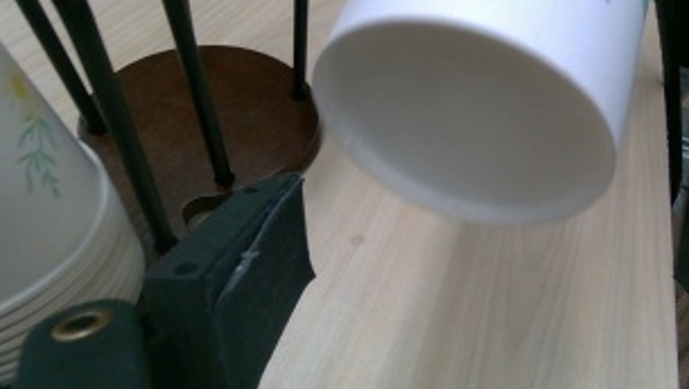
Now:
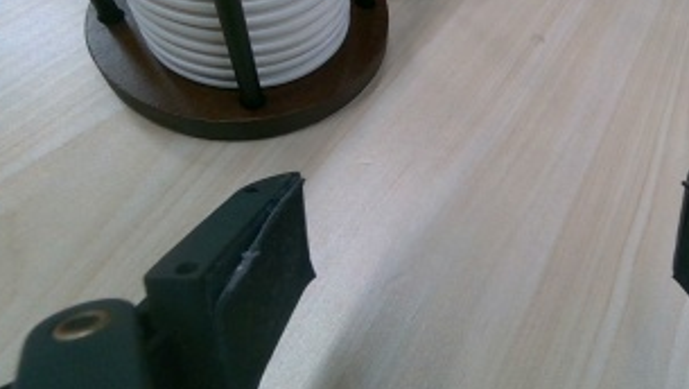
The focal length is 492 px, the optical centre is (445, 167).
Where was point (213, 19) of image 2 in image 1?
out of view
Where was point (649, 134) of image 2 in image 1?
[469, 330]
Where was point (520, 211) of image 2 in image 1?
out of view
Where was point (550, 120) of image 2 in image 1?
[369, 338]
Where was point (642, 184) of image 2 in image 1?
out of view
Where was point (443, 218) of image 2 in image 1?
out of view
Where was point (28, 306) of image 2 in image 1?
out of view
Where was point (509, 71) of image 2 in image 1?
[328, 285]
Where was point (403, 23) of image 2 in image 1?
hidden
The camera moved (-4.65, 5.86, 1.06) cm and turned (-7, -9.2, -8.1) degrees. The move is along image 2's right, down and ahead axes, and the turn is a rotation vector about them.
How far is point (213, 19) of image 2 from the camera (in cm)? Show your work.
In image 1: out of view, so can't triangulate
Depth by eye ≈ 14.0 cm
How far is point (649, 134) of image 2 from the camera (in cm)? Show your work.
In image 1: (469, 330)
Lens distortion: small
Without the rotation = (469, 330) rotated by (7, 9.2, 8.1) degrees = (528, 275)
Shift in y = 275 − 134 = 141 px
Pixels from centre = 275 − 167 = 108 px
Depth = (focal length × move down − pixels from centre × move ahead) / shift = (492 × 5.86 − 108 × 1.06) / 141 = (2883.12 − 114.48) / 141 = 2768.64 / 141 = 19.6 cm
